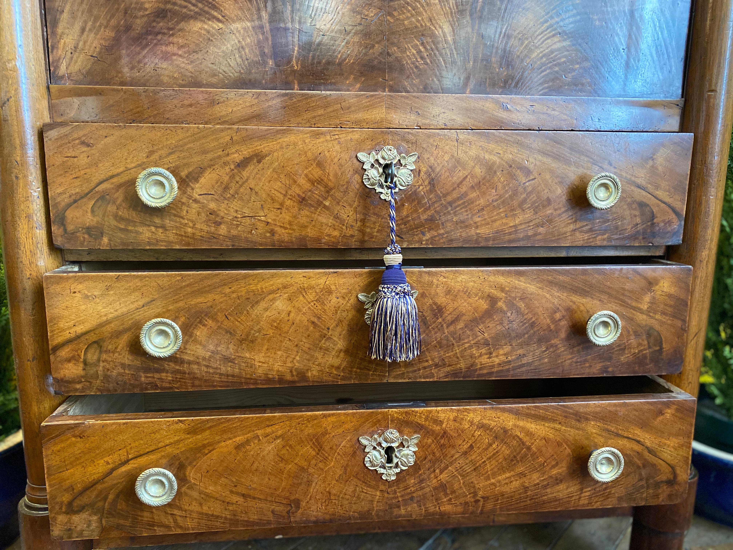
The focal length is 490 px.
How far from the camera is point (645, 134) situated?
65 cm

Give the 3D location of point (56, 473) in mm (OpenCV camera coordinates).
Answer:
(-376, 241, 593)

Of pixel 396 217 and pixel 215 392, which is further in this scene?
pixel 215 392

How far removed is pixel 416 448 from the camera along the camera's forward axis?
0.64 m

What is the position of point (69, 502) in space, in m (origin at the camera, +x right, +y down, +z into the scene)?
(-0.37, 0.28, 0.60)

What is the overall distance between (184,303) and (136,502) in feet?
0.84

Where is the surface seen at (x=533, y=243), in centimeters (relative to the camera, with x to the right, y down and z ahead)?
(22, -4, 65)

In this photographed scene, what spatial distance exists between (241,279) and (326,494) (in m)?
0.30

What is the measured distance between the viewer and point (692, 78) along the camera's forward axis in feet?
2.21

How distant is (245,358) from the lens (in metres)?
0.62

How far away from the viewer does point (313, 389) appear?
0.95 metres

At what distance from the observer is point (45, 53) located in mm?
602

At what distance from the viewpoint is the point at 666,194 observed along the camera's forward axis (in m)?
0.66

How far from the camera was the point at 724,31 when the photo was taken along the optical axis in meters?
0.66

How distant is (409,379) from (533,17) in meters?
0.51

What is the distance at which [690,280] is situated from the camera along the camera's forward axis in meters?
0.67

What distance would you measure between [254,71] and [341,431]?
1.57ft

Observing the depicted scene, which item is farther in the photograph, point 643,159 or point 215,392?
point 215,392

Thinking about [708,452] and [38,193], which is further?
[708,452]

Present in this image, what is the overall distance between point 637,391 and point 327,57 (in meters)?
0.66

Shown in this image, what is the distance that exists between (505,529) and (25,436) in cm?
80
